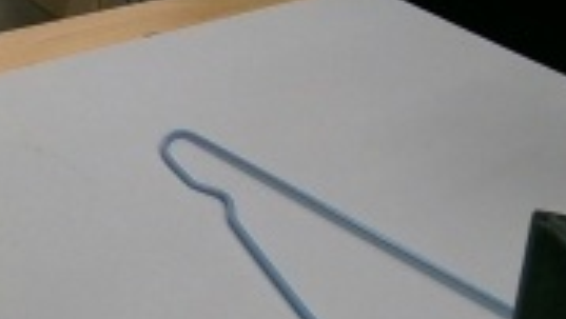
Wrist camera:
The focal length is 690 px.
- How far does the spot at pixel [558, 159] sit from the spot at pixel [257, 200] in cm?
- I'd say 23.0 cm.
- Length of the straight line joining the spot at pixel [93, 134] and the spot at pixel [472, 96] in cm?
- About 30.3 cm.
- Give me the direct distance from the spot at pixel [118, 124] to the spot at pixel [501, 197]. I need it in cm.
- Estimated: 24.6 cm.
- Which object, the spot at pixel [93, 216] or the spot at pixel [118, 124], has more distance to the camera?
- The spot at pixel [118, 124] is deeper.
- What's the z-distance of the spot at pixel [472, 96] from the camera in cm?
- The camera is 57.4 cm from the spot at pixel [472, 96].
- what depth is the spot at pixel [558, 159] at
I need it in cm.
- About 51.8 cm.
